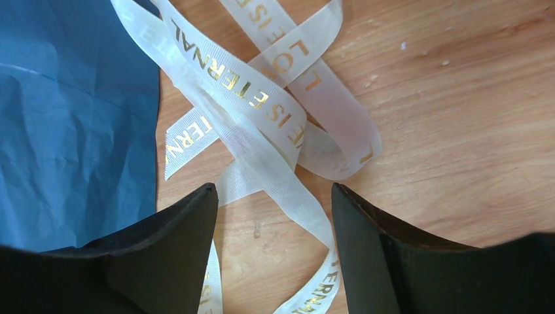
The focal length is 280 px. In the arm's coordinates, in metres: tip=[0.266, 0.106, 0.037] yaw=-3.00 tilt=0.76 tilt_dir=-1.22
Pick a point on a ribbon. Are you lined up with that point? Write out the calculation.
Ribbon: at (253, 114)
Spot straight below the gripper: (271, 181)
Error right in the image ≈ -0.008 m
Error up in the image ≈ 0.039 m
Image right, in the arm's axes = (cos(yaw), sin(yaw)) = (cos(-3.00), sin(-3.00)) = (-0.990, -0.141)
Image up, in the arm's axes = (-sin(yaw), cos(yaw)) = (0.141, -0.990)
Move = error right · image right + error up · image up = -0.008 · (-0.990, -0.141) + 0.039 · (0.141, -0.990) = (0.013, -0.037) m
New position = tip + move = (0.266, 0.106) + (0.013, -0.037) = (0.279, 0.069) m
Length of the move = √(0.013² + (-0.037)²) = 0.039 m
Lined up (within 0.02 m)? 0.039 ≥ 0.02, so no
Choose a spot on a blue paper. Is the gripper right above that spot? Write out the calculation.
Blue paper: at (80, 78)
Spot straight below the gripper: (271, 181)
Error right in the image ≈ -0.104 m
Error up in the image ≈ 0.060 m
Image right, in the arm's axes = (cos(yaw), sin(yaw)) = (cos(-3.00), sin(-3.00)) = (-0.990, -0.141)
Image up, in the arm's axes = (-sin(yaw), cos(yaw)) = (0.141, -0.990)
Move = error right · image right + error up · image up = -0.104 · (-0.990, -0.141) + 0.060 · (0.141, -0.990) = (0.111, -0.045) m
New position = tip + move = (0.266, 0.106) + (0.111, -0.045) = (0.377, 0.061) m
Length of the move = √(0.111² + (-0.045)²) = 0.120 m
Lined up (within 0.02 m)? 0.120 ≥ 0.02, so no
